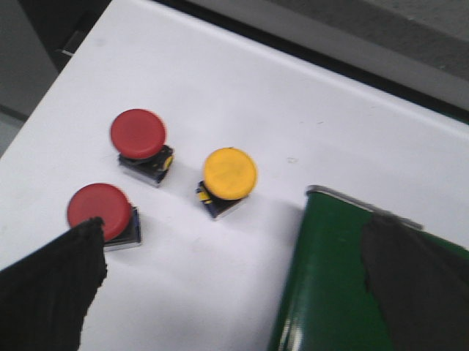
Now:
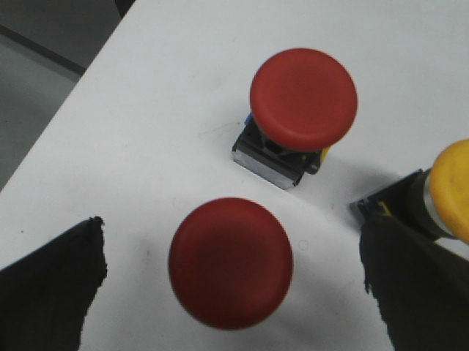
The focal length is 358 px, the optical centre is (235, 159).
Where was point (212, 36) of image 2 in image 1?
[108, 97]
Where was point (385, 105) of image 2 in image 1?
[220, 132]
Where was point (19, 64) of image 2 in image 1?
out of view
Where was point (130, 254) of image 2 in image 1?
[57, 236]
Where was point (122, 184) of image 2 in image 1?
[50, 194]
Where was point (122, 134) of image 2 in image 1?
[49, 163]
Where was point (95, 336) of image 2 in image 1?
hidden
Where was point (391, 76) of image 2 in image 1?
[224, 114]
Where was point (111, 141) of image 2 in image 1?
[42, 168]
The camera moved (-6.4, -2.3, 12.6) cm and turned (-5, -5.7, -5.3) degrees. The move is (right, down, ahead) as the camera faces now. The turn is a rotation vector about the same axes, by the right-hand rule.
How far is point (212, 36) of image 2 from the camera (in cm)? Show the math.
Same point in image 1: (108, 97)
Lens distortion: small
Corrected for the turn = (108, 97) rotated by (5, 5.7, 5.3) degrees = (152, 57)
Shift in x = 152 − 212 = -60 px
Pixels from centre = 152 − 235 = -83 px
Depth = (focal length × move right − pixels from centre × move ahead) / shift = (358 × (-6.4) − (-83) × 12.6) / (-60) = (-2291.2 − (-1045.8)) / (-60) = -1245.4 / (-60) = 20.8 cm
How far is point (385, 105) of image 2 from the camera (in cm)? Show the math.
Same point in image 1: (220, 132)
Lens distortion: small
Corrected for the turn = (220, 132) rotated by (5, 5.7, 5.3) degrees = (260, 101)
Shift in x = 260 − 385 = -125 px
Pixels from centre = 260 − 235 = 25 px
Depth = (focal length × move right − pixels from centre × move ahead) / shift = (358 × (-6.4) − 25 × 12.6) / (-125) = (-2291.2 − 315) / (-125) = -2606.2 / (-125) = 20.8 cm
